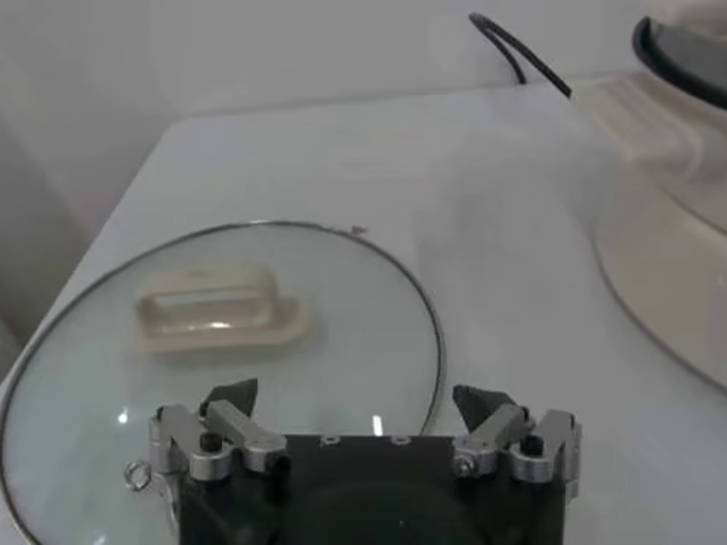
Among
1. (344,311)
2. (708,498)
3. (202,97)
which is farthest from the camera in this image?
(202,97)

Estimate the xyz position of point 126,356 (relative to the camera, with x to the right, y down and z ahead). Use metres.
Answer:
(-0.162, 0.057, 0.321)

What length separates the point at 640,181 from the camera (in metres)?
0.30

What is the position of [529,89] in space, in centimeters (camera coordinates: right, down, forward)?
(20.0, -22.2, 60.4)

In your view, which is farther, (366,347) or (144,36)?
(144,36)

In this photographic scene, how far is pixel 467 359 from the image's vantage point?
0.31 metres

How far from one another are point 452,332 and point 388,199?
164mm

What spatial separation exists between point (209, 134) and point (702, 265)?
0.51 metres

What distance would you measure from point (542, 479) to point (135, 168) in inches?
26.23

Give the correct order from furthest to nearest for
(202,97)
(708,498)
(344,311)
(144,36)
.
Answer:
(202,97), (144,36), (344,311), (708,498)

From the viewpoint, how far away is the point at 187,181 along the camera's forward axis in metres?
0.50

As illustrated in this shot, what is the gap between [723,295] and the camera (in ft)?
0.84

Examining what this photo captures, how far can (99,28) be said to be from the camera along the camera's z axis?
0.54 meters

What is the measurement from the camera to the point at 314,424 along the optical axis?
27.8 cm

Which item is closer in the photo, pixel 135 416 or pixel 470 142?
pixel 135 416

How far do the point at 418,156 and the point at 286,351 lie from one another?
0.889 feet

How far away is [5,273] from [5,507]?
0.66 m

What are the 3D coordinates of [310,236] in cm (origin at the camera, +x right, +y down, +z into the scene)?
(-4.5, -3.0, 40.5)

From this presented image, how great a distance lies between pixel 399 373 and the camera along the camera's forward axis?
11.90 inches

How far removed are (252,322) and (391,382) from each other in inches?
3.61

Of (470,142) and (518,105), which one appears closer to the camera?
(470,142)

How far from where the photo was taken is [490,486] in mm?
145

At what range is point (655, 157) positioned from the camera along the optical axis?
22.7 cm
